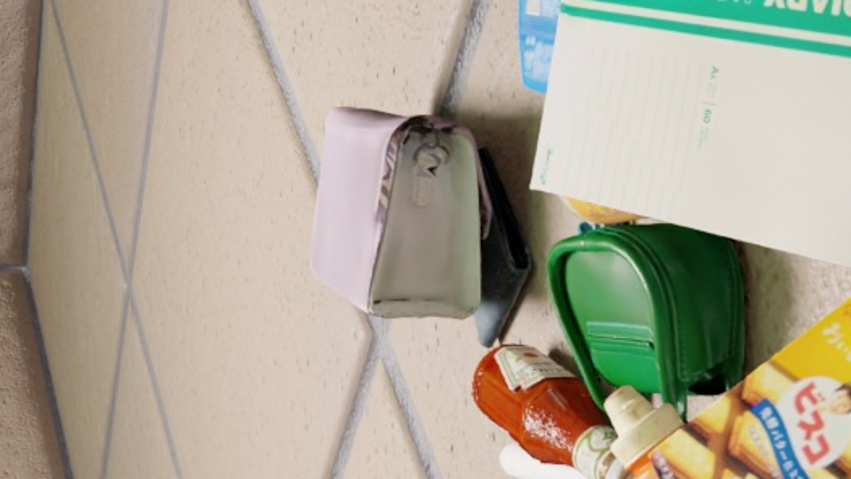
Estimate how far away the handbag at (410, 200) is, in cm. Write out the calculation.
Edge pixels: (396, 114), (396, 318)
Real size ~ 15.2 cm
Apparent size = 318 - 114 = 204 px
Focal length ~ 1480 px
Distance = focal length * real size / apparent size = 1480 * 15.2 / 204 = 110.3 cm
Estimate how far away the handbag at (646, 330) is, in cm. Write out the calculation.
Edge pixels: (551, 300), (747, 300)
Real size ~ 11.3 cm
Apparent size = 747 - 551 = 196 px
Distance = focal length * real size / apparent size = 1480 * 11.3 / 196 = 85.3 cm
